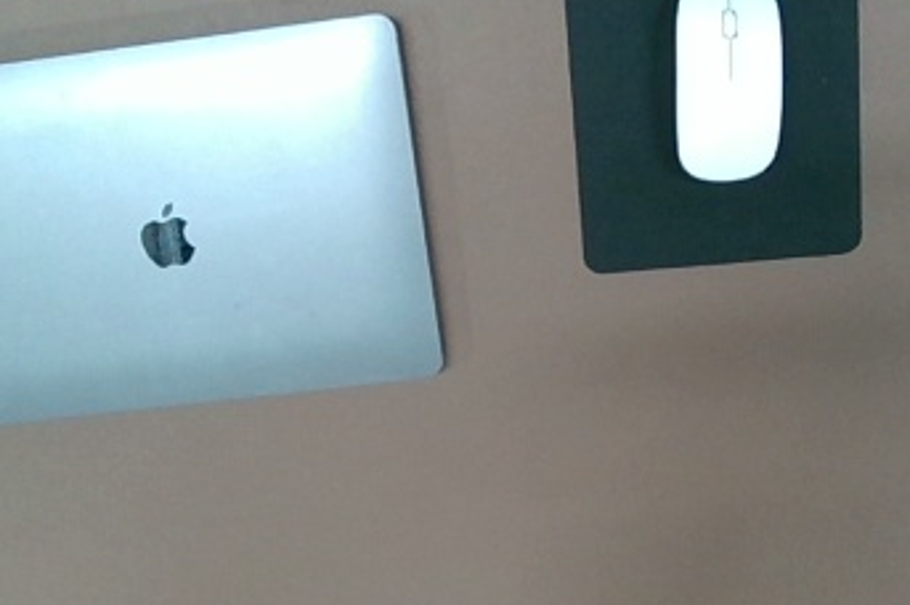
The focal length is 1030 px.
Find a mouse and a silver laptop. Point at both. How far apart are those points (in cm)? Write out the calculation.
Mouse: at (725, 14), depth: about 55.6 cm
Silver laptop: at (181, 221), depth: about 60.0 cm
Gap in the image plane: about 32.7 cm
Depth gap = 60.0 - 55.6 = 4.4 cm
Total distance = sqrt(gap in the image plane^2 + depth gap^2) = sqrt(32.7^2 + 4.4^2) = 33.0 cm
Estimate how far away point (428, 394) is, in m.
0.63
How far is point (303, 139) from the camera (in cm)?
58.7
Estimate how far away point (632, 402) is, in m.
0.63
